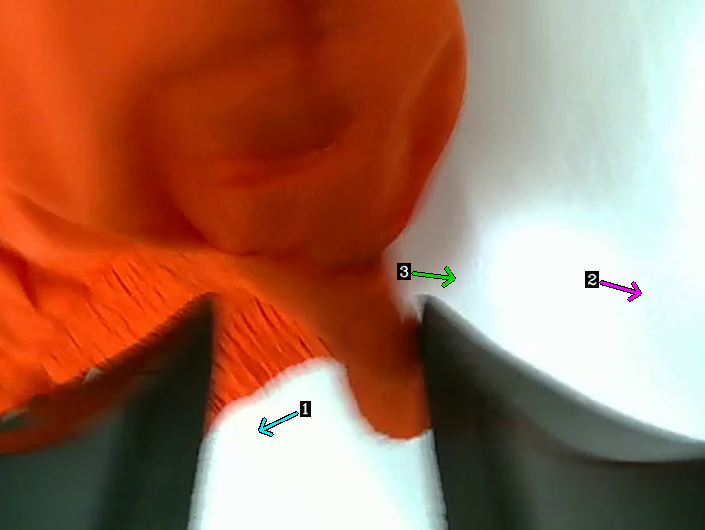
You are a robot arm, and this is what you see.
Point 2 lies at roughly 0.207 m from the camera.
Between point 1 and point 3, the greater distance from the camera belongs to point 1.
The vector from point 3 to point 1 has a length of 0.118 m.
